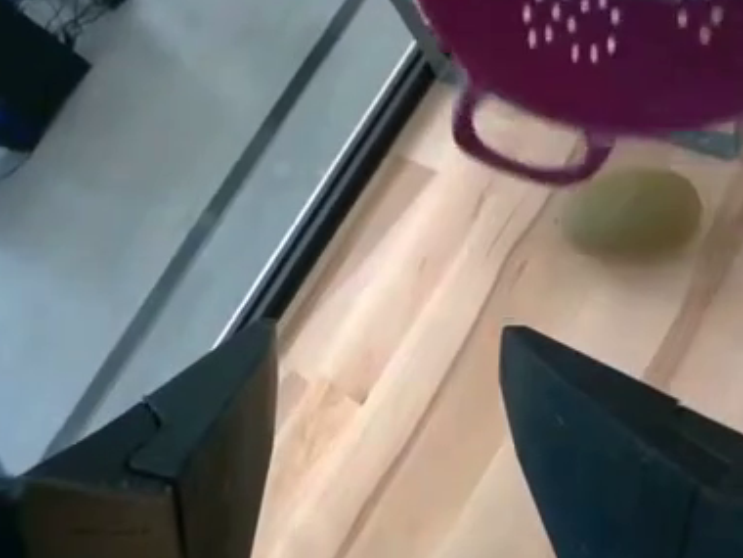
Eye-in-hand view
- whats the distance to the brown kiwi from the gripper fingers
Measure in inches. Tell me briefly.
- I'd put it at 10.2 inches.
